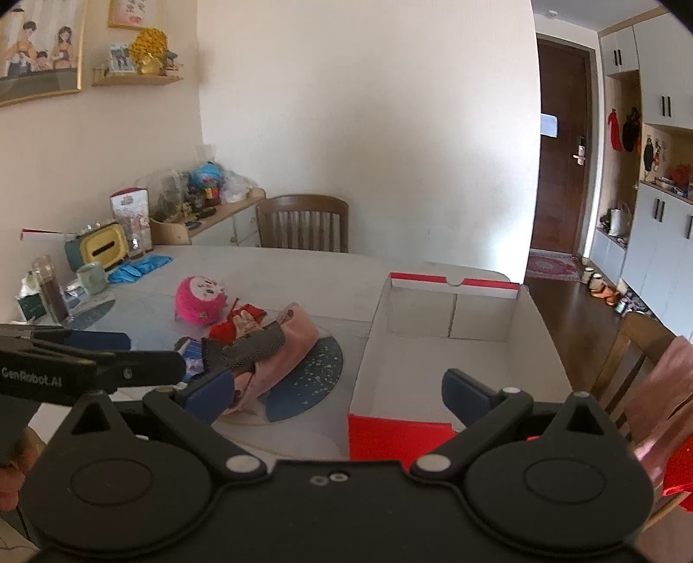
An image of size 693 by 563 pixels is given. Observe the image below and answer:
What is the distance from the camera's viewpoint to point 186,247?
0.988 m

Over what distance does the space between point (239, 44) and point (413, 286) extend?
4.976 feet

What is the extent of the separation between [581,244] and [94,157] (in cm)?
361.2

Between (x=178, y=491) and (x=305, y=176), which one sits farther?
(x=305, y=176)

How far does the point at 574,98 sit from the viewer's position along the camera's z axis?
6.259 feet

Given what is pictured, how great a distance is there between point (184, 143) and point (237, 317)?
129.2cm

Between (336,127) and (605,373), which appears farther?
(336,127)

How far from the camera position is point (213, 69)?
1248mm

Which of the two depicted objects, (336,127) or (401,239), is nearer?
(336,127)

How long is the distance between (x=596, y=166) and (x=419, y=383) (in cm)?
298.5

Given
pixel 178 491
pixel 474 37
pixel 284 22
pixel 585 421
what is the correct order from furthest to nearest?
1. pixel 284 22
2. pixel 474 37
3. pixel 585 421
4. pixel 178 491

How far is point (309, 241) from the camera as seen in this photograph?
1.510m

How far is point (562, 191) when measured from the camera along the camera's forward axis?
2369 millimetres

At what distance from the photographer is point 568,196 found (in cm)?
237.3

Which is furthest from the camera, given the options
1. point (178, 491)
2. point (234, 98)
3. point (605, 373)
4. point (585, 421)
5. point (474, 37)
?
point (234, 98)

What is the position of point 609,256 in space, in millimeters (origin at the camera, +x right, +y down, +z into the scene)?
(2282, -353, 2040)

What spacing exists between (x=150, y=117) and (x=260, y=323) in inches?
47.24

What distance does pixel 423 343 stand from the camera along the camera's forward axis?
48.6cm

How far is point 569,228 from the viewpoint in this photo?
8.205 feet

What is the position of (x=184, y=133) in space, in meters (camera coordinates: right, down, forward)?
(-0.760, -0.801, 1.303)

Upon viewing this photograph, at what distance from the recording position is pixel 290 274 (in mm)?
743

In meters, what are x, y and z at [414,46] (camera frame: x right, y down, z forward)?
(0.307, -1.042, 1.018)

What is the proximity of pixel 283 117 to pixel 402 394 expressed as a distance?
4.486 feet
